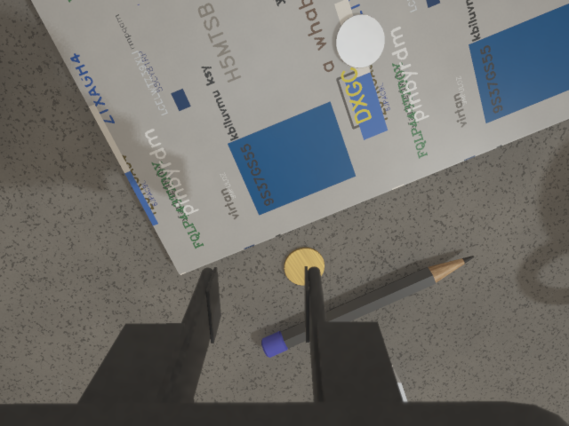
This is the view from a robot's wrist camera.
- What is the direct line distance between the pencil at <364, 303> and the book at <292, 116> (m)? Tell me briefly.
- About 0.099 metres apart.
- Depth-wise, which is further back, the pencil at <364, 303> or the book at <292, 116>? Tell me briefly.
- The pencil is further away.
- distance camera the coin at <359, 41>
Use m. Tell me briefly.
- The coin at <359, 41> sits about 0.171 metres away.
- Along the viewing direction, how far away is the spot at pixel <281, 338> (m)? Tell me briefly.
- Somewhere near 0.215 metres.
